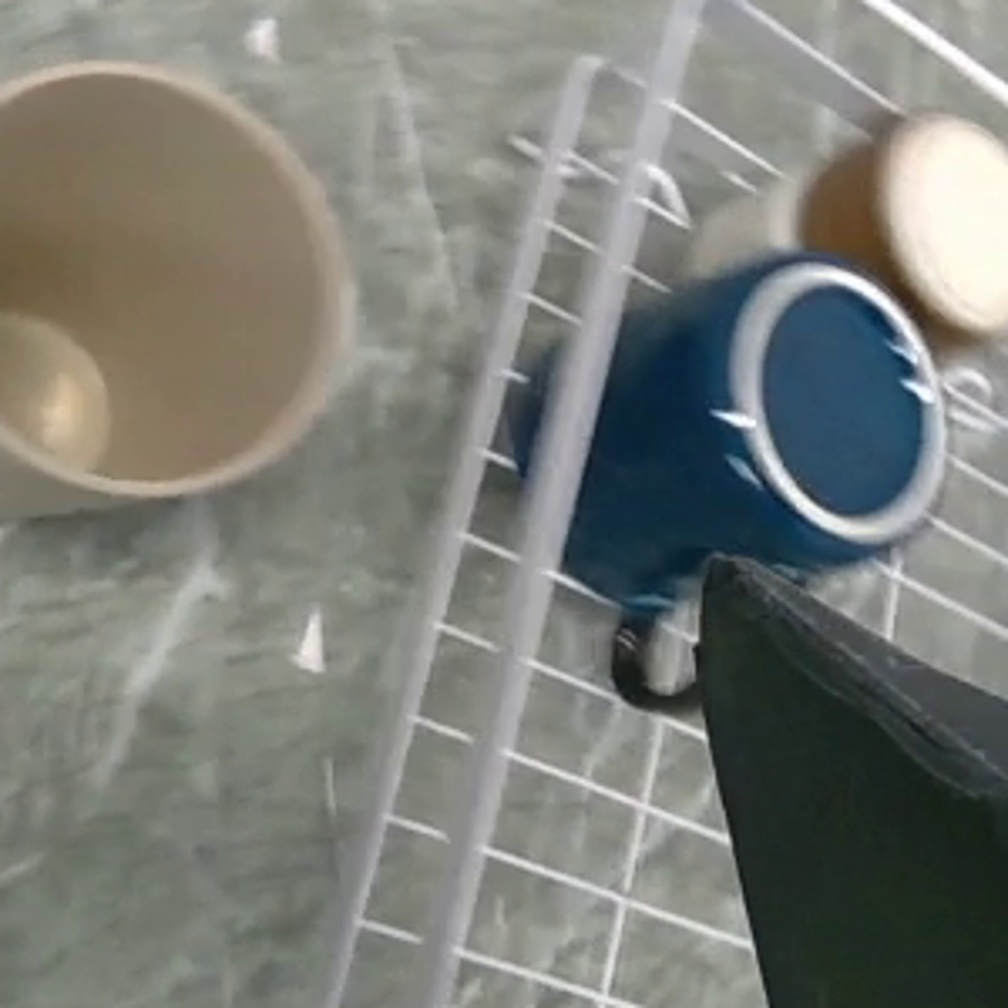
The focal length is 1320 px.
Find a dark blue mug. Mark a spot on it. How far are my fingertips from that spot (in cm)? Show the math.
Where the fingertips would meet: pixel (322, 578), depth ≈ 14.9 cm
Dark blue mug: pixel (771, 421), depth ≈ 31.3 cm
Forward = object depth - fingertip depth = 31.3 - 14.9 = 16.4 cm
Right of the fingertips ≈ 10.0 cm
Down from the fingertips ≈ -1.8 cm
Total distance = √(forward² + right² + down²) = √(16.4² + 10.0² + (-1.8)²) = 19.3 cm
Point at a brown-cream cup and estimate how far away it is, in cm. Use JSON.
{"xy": [122, 263], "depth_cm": 32.5}
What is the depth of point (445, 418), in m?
0.43
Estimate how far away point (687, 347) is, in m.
0.32
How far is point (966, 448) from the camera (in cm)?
54.0
